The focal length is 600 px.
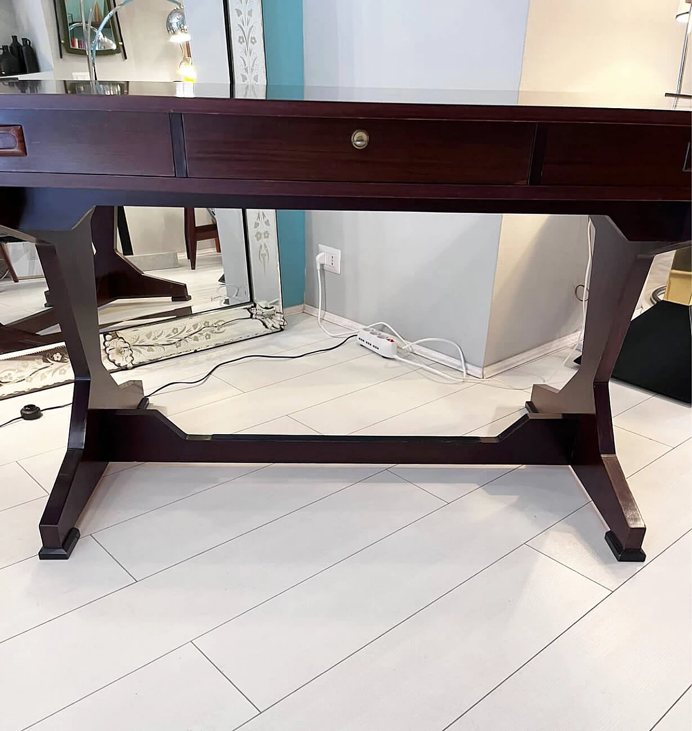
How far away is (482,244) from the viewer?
1.74 metres

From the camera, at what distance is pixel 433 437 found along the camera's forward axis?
136 centimetres

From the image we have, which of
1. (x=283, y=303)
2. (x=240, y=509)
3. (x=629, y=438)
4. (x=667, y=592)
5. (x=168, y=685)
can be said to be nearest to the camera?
(x=168, y=685)

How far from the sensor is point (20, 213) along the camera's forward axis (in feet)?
3.29

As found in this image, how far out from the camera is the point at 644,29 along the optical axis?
1.82 metres

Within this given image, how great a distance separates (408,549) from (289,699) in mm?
379

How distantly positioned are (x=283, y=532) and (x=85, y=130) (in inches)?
30.8

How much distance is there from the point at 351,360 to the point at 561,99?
108 centimetres

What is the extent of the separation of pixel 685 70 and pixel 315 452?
181 centimetres

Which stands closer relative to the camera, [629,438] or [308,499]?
[308,499]

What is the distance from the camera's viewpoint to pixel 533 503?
1.29m

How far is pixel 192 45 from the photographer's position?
1.69 m

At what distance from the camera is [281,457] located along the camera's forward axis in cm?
134

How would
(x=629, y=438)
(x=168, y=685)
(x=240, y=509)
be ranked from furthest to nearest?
(x=629, y=438) > (x=240, y=509) > (x=168, y=685)

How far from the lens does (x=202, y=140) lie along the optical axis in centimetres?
87

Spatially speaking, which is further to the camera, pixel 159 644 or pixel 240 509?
pixel 240 509

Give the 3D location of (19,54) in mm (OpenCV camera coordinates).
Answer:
(-755, -717, 1395)

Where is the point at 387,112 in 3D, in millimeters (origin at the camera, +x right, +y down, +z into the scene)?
(59, -361, 861)

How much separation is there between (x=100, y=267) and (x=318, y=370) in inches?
27.9

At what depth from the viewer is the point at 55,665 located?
2.96 ft

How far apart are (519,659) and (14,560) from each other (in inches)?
35.2

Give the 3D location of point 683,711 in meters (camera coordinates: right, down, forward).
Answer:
(0.48, 0.49, 0.85)

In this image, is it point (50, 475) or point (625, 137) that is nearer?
point (625, 137)
